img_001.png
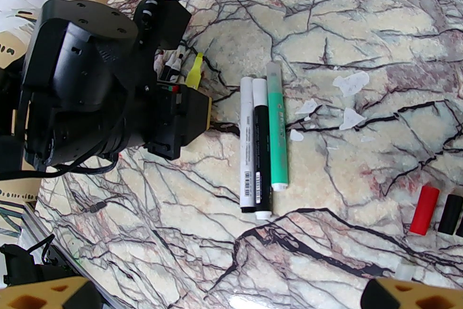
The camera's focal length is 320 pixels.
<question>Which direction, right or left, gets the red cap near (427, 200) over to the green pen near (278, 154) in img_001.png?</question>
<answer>left</answer>
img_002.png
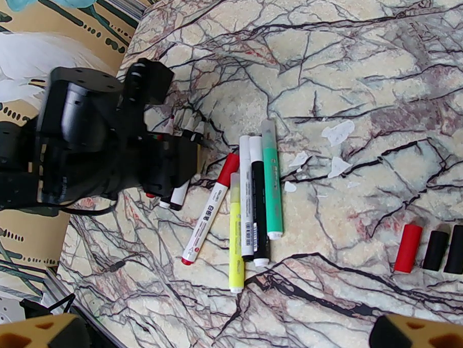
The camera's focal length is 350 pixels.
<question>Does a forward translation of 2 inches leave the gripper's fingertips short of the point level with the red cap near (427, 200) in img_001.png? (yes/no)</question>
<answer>yes</answer>
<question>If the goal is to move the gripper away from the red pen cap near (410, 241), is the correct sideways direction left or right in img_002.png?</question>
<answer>left</answer>
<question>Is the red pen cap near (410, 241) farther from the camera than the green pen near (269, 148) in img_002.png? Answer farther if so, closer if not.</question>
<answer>closer</answer>
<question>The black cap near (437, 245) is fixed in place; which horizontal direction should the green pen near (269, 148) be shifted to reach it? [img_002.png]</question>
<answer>right</answer>
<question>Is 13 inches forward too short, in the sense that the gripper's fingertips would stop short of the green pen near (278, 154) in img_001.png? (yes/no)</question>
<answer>no</answer>
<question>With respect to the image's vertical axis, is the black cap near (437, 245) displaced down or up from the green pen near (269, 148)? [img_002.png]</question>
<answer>down</answer>
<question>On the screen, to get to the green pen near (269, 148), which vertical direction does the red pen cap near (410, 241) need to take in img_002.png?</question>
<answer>up</answer>
